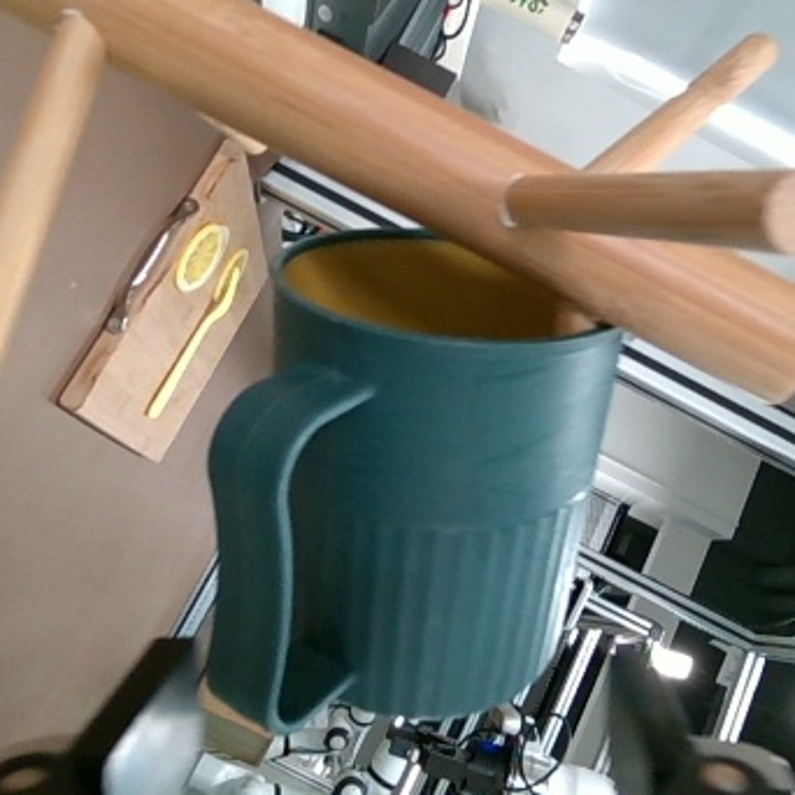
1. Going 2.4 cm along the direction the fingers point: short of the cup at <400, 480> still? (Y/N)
N
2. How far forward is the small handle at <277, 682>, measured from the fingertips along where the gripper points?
I'd say 0.6 cm.
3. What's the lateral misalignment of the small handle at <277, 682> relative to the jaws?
Just about 2.5 cm left.
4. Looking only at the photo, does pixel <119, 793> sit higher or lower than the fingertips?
In the photo, pixel <119, 793> appears lower than the fingertips.
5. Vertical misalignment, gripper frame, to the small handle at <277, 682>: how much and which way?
Moving 0.5 cm down aligns it.
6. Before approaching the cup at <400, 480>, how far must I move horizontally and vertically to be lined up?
Jog 0.1 cm left and 3.3 cm up.
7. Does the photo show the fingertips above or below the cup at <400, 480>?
The fingertips appear below the cup at <400, 480> in the photo.
